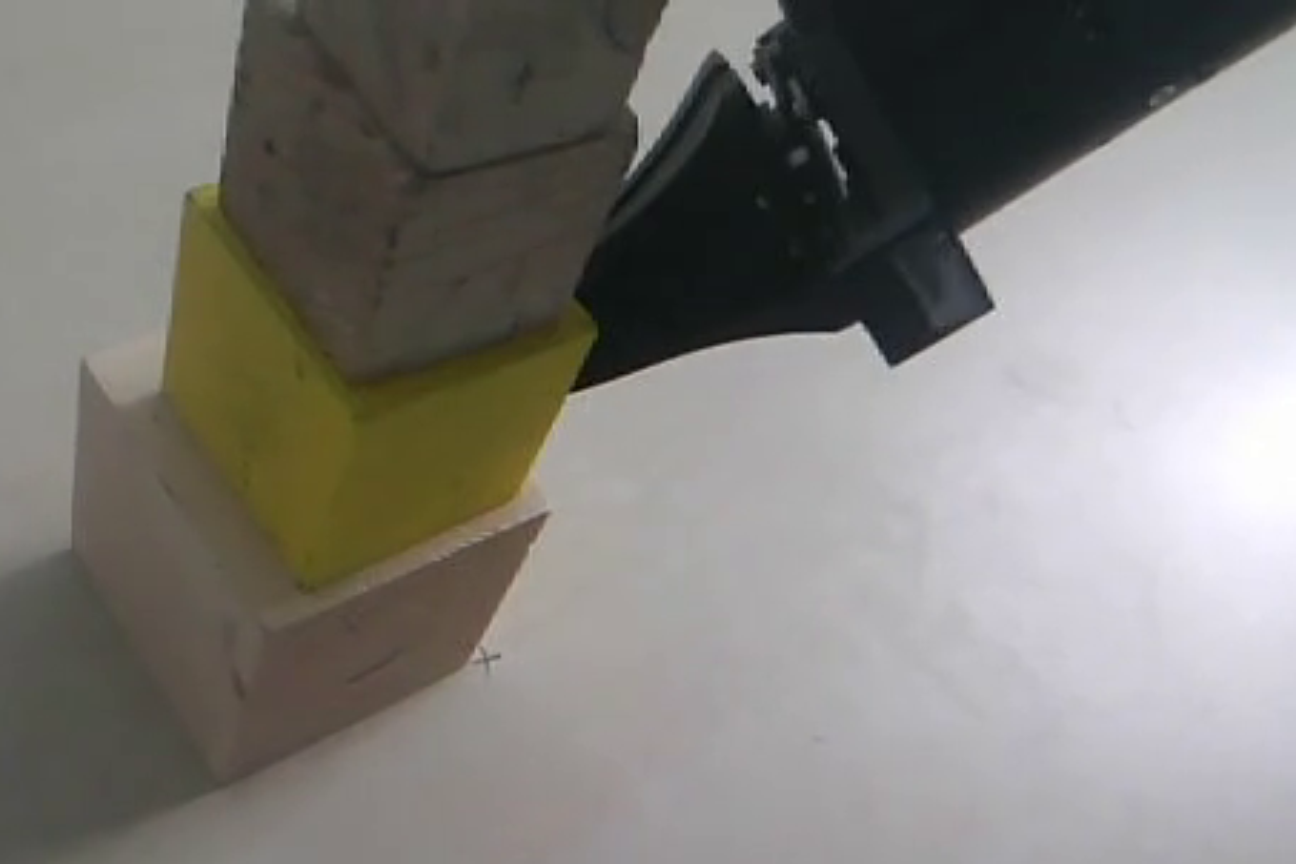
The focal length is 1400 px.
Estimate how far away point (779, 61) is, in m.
0.265
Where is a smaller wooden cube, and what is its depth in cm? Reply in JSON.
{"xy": [264, 665], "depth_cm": 30.5}
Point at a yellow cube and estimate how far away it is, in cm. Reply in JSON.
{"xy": [353, 473], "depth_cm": 26.9}
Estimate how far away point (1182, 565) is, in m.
0.518
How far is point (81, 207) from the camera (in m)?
0.444
